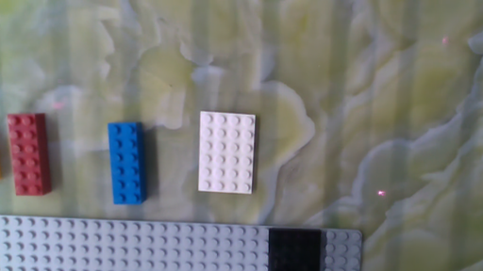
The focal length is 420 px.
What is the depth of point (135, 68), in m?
0.247
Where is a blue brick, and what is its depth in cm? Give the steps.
Pixel: (126, 145)
Opposite edges: (124, 122), (131, 204)
Apparent span = sqrt((131 - 124)^2 + (204 - 122)^2) = 82 px
True span ≈ 4.7 cm
Distance from the camera = focal length * true span / apparent span = 420 * 4.7 / 82 = 24.1 cm
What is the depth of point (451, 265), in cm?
27.1
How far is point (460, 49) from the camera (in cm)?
24.7
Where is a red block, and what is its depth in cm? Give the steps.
Pixel: (25, 123)
Opposite edges: (26, 114), (33, 195)
Apparent span = sqrt((33 - 26)^2 + (195 - 114)^2) = 81 px
True span ≈ 4.6 cm
Distance from the camera = focal length * true span / apparent span = 420 * 4.6 / 81 = 23.9 cm
